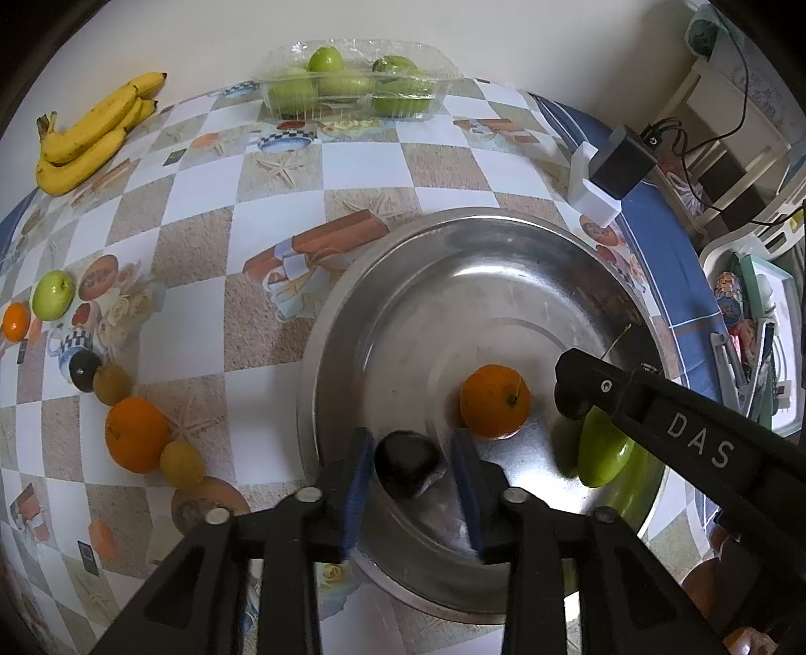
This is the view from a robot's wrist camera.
Input: Which object has less sideways clearance from the picture's right border, the dark fruit at x=409, y=462 or the green mango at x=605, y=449?
Output: The green mango.
Input: After turning the printed photo 360 degrees, which side of the dark fruit at x=409, y=462 is the green mango on, right or left?
Output: Right.
